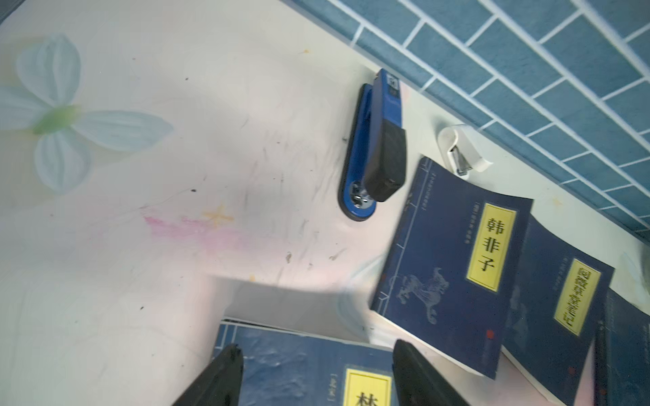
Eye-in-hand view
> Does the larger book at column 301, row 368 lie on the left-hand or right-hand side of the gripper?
left
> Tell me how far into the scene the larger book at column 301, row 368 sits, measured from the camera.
5.9 in
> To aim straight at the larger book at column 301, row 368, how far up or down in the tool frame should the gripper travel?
down by 2.5 in
